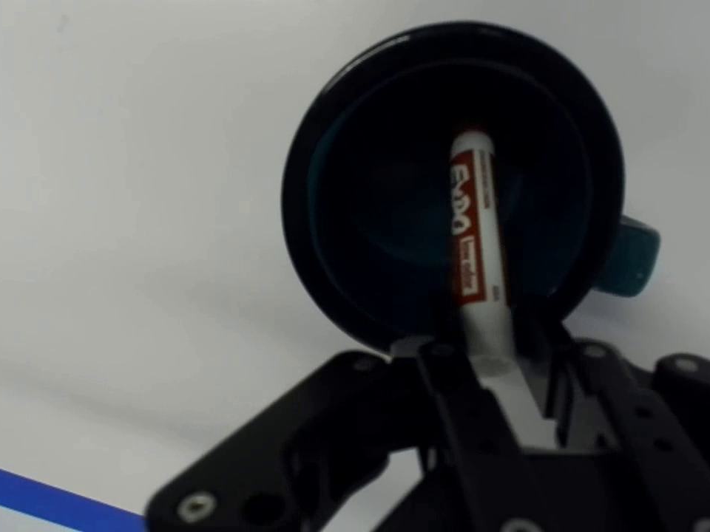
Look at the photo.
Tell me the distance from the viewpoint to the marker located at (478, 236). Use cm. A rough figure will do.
17 cm
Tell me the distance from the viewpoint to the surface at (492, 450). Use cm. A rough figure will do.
9 cm
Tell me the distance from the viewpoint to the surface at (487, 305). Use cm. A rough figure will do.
16 cm
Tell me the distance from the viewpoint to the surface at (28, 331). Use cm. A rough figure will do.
28 cm
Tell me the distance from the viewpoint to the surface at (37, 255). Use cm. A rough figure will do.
27 cm
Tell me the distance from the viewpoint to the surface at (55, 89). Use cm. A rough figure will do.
24 cm
